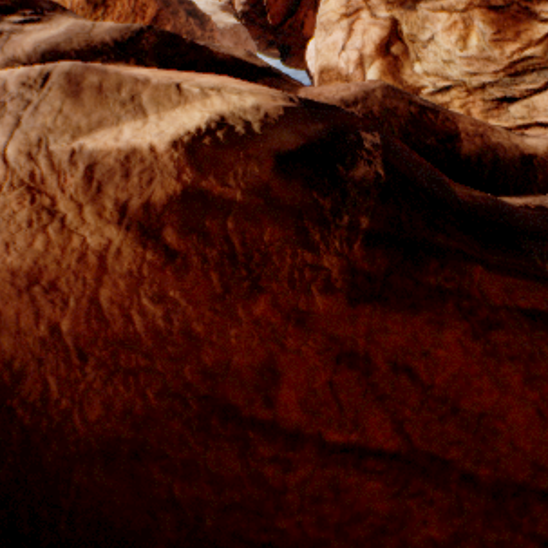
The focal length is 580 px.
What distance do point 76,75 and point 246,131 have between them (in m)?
1.13

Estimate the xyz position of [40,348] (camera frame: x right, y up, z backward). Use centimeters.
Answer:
(-111, -36, -309)

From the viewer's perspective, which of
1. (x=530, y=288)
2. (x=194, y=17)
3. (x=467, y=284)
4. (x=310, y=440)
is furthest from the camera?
(x=194, y=17)

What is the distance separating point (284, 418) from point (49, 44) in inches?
218

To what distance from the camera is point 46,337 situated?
3097mm

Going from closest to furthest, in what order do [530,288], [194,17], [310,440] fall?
[310,440]
[530,288]
[194,17]

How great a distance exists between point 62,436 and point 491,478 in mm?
2197

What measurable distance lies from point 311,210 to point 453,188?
5.02ft

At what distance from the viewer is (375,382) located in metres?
3.00

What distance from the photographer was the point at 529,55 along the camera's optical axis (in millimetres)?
24240

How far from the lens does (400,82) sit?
27.0 metres

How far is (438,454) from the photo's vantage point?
3011mm

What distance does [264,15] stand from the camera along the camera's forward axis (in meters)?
51.3

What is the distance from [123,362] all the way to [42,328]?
0.44m

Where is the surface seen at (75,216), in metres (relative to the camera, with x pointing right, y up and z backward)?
(-1.00, 0.30, -3.23)

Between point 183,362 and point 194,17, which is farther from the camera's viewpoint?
point 194,17

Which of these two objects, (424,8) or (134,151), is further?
(424,8)

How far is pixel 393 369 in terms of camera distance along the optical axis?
2.99 metres

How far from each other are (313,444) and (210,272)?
39.9 inches

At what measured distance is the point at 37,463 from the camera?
119 inches

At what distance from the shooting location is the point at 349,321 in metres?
2.98

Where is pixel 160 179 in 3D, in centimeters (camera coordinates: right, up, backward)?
(-57, 50, -320)

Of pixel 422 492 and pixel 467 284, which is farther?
pixel 467 284
